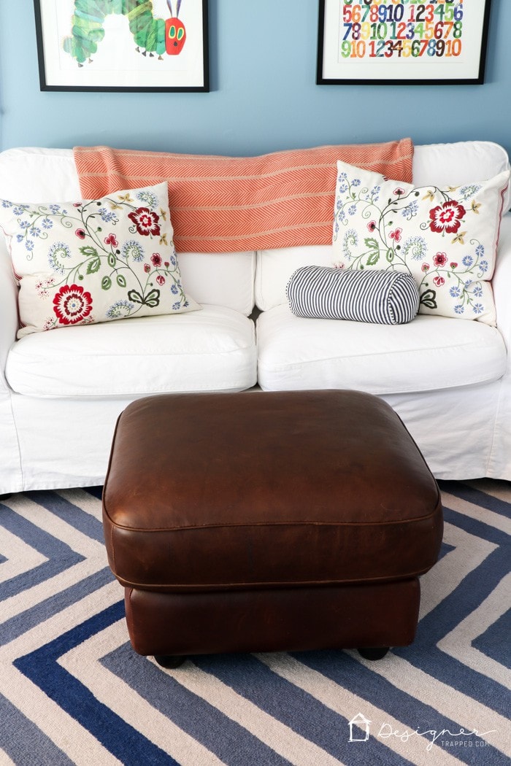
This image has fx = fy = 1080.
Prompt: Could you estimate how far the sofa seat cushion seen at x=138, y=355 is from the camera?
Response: Roughly 281.8 cm.

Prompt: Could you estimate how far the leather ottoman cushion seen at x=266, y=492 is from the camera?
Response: Roughly 215.4 cm.

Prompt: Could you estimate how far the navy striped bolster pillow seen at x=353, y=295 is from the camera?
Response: Roughly 297.9 cm.

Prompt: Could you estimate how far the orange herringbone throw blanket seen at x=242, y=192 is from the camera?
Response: Roughly 333.0 cm.

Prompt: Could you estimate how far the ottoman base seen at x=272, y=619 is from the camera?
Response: Roughly 223.4 cm.

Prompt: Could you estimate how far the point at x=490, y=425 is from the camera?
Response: Roughly 295.6 cm.

